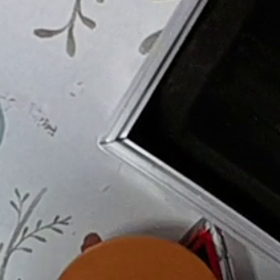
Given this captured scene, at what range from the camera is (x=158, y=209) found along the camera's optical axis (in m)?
0.122

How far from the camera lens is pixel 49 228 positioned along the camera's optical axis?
12.3 cm

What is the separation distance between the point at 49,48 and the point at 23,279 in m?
0.066

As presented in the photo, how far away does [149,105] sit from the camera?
0.295 ft

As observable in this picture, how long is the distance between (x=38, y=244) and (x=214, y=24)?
77 millimetres

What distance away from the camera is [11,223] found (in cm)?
12.2

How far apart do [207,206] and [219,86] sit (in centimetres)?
3.7

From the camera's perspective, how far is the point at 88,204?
0.122 meters

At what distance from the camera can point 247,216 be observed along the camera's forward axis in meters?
0.091

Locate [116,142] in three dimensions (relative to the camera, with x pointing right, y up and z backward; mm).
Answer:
(-5, -1, -88)

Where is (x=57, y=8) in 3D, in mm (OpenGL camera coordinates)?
(-21, 36, -119)

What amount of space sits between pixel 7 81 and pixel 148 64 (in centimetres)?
4.9

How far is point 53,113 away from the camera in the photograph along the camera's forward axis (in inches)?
4.76

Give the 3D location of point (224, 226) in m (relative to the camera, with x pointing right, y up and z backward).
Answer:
(0.017, -0.017, -0.090)

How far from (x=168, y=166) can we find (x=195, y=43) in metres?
0.025

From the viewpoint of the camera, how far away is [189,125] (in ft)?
0.300

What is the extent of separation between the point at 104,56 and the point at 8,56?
0.026 metres

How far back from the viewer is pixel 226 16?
0.277 ft
